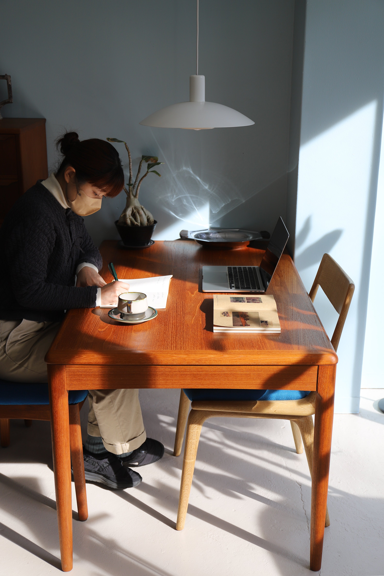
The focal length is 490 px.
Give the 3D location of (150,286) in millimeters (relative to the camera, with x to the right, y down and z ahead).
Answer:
(-165, -7, 1963)

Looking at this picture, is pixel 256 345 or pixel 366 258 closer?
pixel 256 345

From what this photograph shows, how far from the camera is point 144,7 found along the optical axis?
8.13 ft

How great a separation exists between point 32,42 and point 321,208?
1.69m

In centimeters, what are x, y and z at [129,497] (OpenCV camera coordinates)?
(-25, 83, 195)

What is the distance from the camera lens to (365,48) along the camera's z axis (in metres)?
2.11

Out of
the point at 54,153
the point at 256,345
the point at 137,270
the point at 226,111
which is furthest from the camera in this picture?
the point at 54,153

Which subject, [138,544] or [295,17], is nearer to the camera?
[138,544]

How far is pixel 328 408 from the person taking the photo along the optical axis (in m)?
1.47

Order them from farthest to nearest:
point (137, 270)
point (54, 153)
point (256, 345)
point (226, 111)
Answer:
point (54, 153)
point (137, 270)
point (226, 111)
point (256, 345)

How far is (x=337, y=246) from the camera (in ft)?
7.75

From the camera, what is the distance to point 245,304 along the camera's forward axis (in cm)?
173

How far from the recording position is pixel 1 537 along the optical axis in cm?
175

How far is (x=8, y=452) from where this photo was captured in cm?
220

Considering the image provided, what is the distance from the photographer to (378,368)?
272cm

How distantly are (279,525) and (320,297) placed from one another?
1091 mm

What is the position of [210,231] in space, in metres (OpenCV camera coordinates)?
(0.10, -0.31, 2.72)

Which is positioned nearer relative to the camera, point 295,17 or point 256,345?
point 256,345

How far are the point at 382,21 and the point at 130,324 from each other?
1.66 metres

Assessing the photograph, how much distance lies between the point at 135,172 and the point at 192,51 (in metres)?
0.68

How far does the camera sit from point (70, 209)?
6.12ft

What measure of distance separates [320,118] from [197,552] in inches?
72.2

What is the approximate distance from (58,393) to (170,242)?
4.61ft
